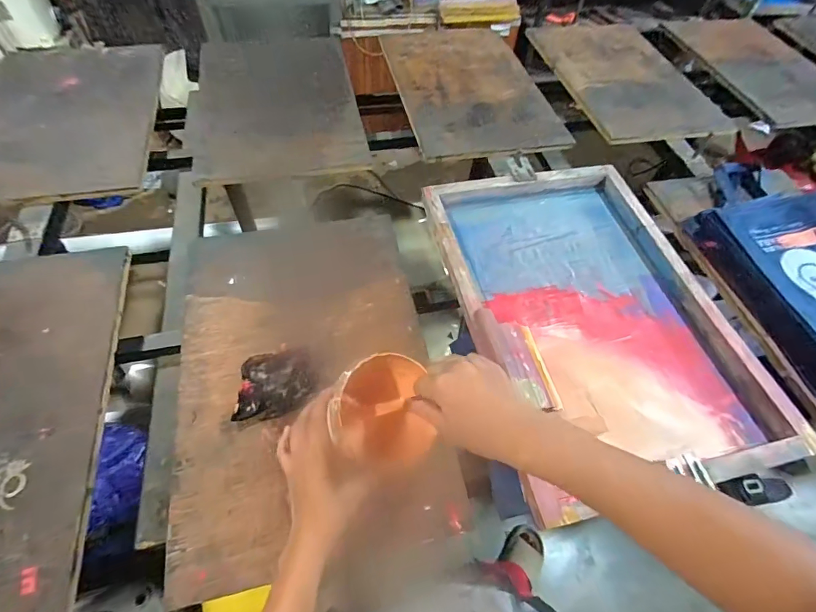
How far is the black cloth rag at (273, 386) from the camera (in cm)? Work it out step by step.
Edges: (239, 389), (316, 388)
True size ≈ 11.9 cm
Apparent size = √((316 − 239)² + (389 − 388)²) = 77 px
Focal length ≈ 410 px
Distance = focal length × true size ÷ apparent size = 410 × 11.9 ÷ 77 = 63.4 cm
